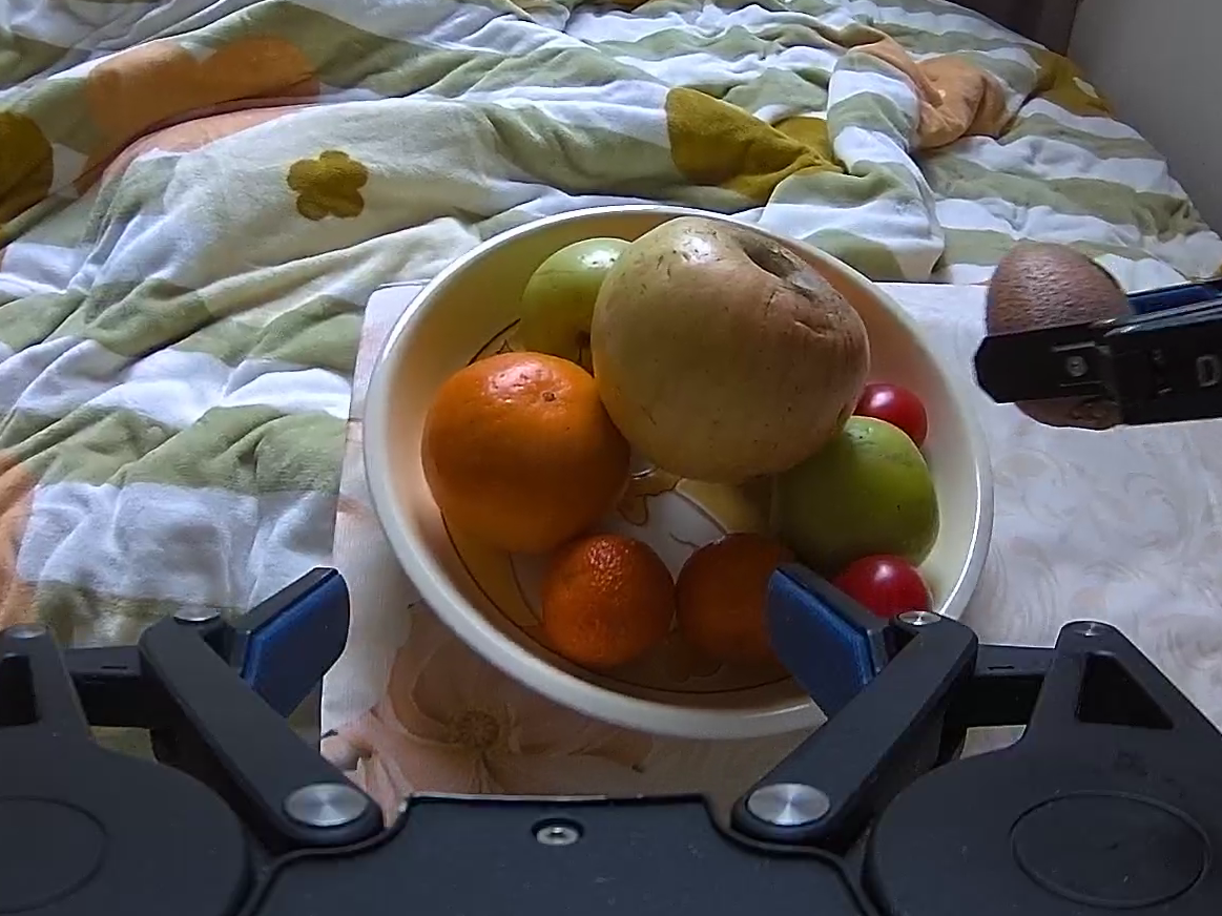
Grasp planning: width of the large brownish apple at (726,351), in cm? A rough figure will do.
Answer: Approximately 7 cm.
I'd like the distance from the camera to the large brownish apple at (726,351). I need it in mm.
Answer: Approximately 165 mm.
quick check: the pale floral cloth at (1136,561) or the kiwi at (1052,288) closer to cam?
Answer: The kiwi.
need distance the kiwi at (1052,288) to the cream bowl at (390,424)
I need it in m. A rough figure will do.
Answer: Approximately 0.19 m.
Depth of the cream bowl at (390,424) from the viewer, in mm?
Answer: Approximately 218 mm.
